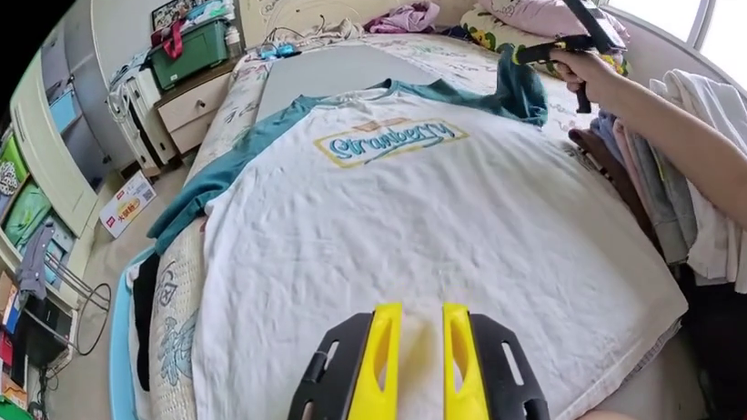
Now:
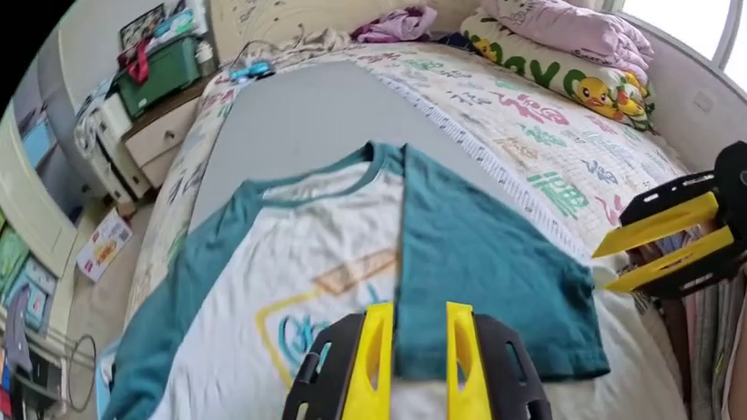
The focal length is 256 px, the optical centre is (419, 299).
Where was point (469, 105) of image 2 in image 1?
[462, 71]
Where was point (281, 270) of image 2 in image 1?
[331, 126]
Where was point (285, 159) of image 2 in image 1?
[326, 91]
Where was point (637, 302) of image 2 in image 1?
[580, 162]
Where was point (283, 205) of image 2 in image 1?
[330, 105]
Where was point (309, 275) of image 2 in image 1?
[350, 126]
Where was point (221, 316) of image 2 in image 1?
[287, 145]
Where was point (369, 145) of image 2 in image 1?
[387, 81]
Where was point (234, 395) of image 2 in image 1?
[293, 170]
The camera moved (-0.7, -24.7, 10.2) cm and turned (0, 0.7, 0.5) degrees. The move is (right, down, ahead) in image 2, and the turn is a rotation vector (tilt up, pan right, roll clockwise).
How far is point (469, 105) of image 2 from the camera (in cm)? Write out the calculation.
In image 1: (462, 71)
Lens distortion: too large to triangulate
Estimated depth ≈ 49.9 cm
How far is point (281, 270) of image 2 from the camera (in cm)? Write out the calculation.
In image 1: (331, 126)
Lens distortion: too large to triangulate
Estimated depth ≈ 24.0 cm
